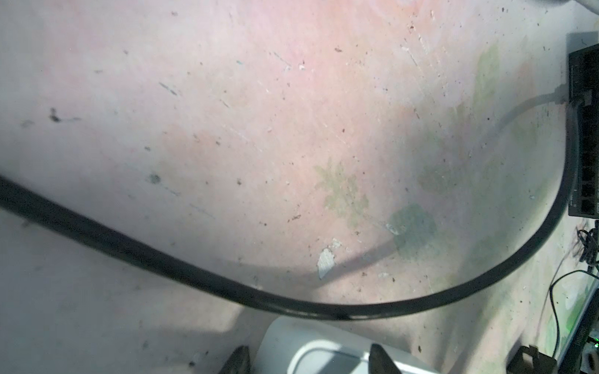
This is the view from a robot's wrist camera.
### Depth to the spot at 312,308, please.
104mm

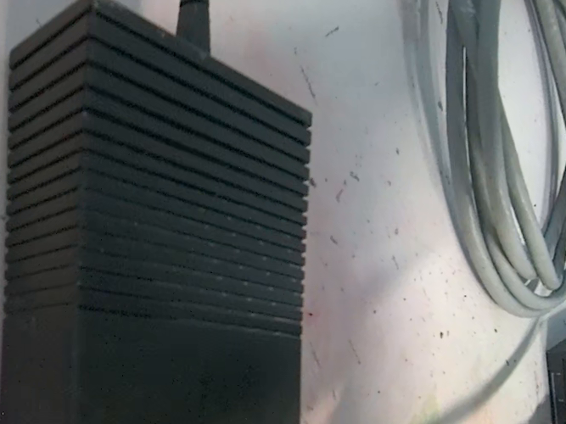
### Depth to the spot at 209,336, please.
105mm

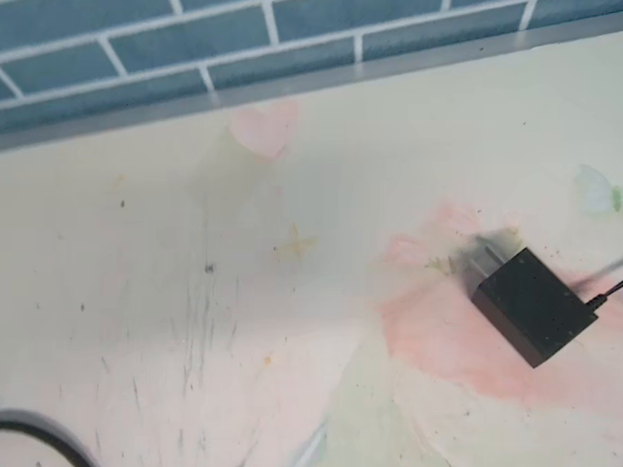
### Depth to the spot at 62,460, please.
267mm

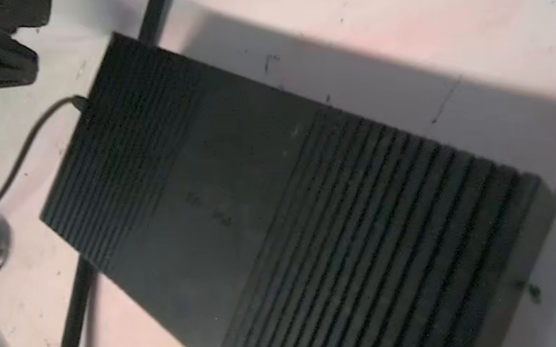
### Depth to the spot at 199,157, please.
131mm

